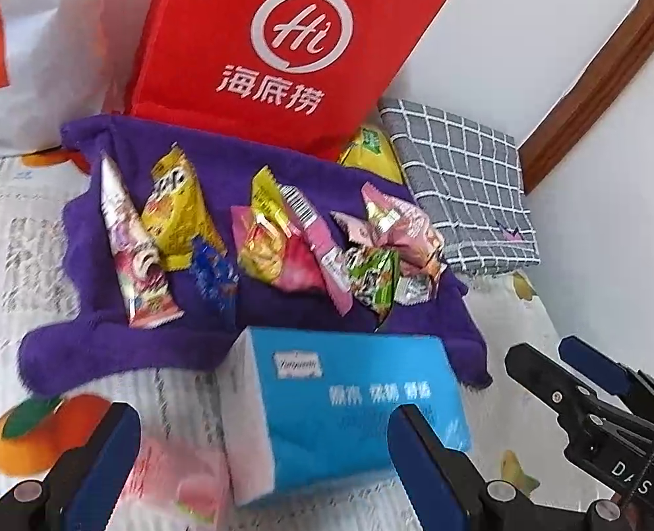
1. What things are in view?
A red bag, a purple cloth, colourful snack packets, a blue-and-white pack, a grey checked item, a pink packet and black-and-blue grippers are in view.
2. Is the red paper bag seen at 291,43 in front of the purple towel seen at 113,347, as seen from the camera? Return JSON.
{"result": false}
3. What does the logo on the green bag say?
The bag with the logo is red, not green, and its logo says "Hi".
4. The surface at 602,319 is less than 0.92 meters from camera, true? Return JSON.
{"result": true}
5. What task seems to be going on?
Possibly sorting or picking up snacks
